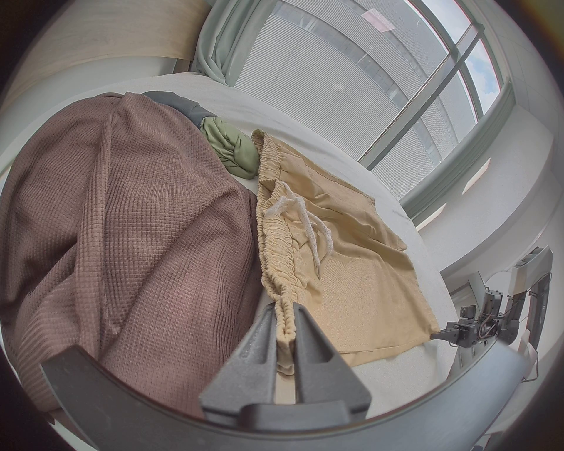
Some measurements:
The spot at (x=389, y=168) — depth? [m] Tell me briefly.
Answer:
Its depth is about 1.255 metres.
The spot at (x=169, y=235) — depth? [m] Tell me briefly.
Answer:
Its depth is about 0.085 metres.
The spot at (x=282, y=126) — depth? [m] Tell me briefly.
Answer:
Its depth is about 0.548 metres.
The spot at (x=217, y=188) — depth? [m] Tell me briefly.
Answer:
Its depth is about 0.127 metres.
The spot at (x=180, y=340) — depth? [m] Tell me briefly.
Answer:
Its depth is about 0.067 metres.
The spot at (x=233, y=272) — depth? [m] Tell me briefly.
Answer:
Its depth is about 0.120 metres.
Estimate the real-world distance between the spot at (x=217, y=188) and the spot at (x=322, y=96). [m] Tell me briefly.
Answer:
That's roughly 1.274 metres.
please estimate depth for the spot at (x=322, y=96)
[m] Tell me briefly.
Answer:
Its depth is about 0.911 metres.
